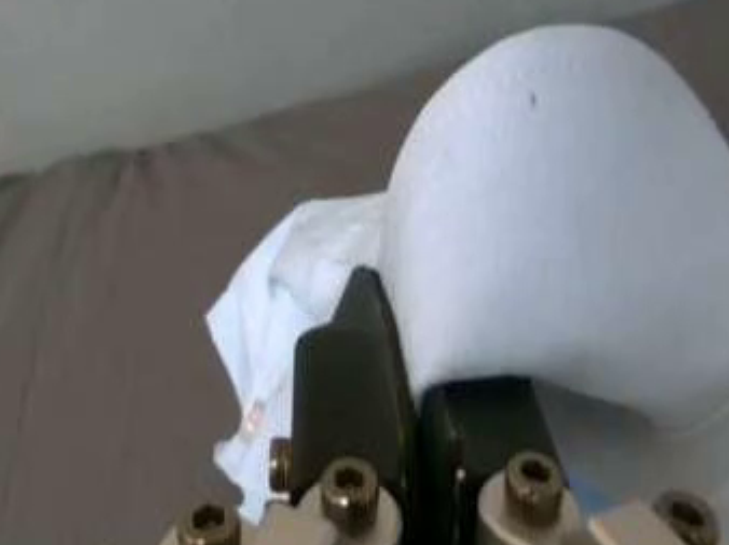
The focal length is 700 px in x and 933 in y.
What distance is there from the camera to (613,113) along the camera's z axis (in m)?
0.131

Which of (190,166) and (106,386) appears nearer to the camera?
(106,386)

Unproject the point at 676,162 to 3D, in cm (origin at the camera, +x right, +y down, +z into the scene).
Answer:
(5.6, -1.5, 13.1)

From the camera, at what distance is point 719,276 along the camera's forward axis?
0.426 ft

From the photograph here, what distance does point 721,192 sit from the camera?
5.23 inches

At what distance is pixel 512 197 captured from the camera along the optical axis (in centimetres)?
12.7

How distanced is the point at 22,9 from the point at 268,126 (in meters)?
0.216

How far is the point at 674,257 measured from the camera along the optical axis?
127mm

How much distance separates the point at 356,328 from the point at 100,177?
1.864ft

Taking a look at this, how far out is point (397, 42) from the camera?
60.8cm

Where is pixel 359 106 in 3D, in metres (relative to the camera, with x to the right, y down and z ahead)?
(-0.006, -0.105, 0.605)

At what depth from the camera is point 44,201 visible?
64.1cm

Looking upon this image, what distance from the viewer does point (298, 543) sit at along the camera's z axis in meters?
0.083

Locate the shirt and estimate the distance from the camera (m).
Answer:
(585, 229), 0.125 m

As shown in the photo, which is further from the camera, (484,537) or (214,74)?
(214,74)

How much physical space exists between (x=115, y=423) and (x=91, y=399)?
1.16 inches

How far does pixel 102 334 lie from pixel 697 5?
507mm

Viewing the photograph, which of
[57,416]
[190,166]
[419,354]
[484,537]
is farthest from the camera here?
[190,166]
